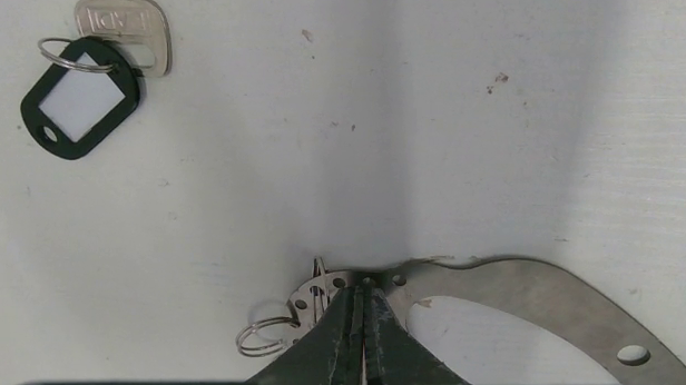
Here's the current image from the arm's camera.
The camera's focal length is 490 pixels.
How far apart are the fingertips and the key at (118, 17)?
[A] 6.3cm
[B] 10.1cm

[B]

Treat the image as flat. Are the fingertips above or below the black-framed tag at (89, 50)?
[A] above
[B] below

[B]

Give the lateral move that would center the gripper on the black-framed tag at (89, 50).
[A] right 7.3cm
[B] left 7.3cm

[B]

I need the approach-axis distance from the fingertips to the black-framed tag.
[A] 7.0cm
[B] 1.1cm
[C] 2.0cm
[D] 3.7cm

[D]

